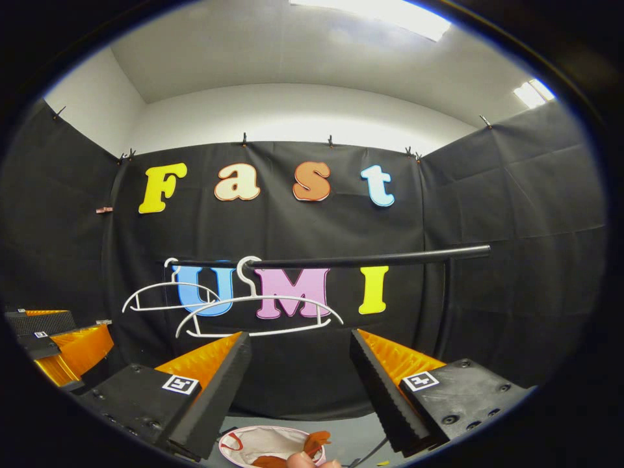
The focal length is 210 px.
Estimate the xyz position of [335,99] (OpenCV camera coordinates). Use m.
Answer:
(0.250, -1.479, 1.613)

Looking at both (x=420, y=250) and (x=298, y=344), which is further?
(x=420, y=250)

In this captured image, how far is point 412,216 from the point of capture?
44.75 inches

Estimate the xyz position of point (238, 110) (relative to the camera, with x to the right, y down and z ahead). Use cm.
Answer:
(-59.6, -119.7, 140.2)

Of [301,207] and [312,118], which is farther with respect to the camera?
[312,118]

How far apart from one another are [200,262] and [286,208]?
58.6 centimetres

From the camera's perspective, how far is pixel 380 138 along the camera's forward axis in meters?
1.340

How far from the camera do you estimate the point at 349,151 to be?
1.171 metres

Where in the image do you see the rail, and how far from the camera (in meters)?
(400,259), 0.275 meters

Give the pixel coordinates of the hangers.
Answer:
(259,315)

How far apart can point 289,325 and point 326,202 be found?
2.276 feet

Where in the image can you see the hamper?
[249,439]

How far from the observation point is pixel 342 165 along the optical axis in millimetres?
1126

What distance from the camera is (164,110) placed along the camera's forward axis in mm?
1220

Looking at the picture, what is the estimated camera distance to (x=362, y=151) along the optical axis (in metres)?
1.194

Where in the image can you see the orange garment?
(316,441)

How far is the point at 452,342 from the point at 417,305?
0.336 metres

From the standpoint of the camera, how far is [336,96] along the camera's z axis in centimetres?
163.2

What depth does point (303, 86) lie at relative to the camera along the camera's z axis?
1.606m

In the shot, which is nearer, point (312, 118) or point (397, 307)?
point (397, 307)

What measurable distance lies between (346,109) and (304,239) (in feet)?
4.967
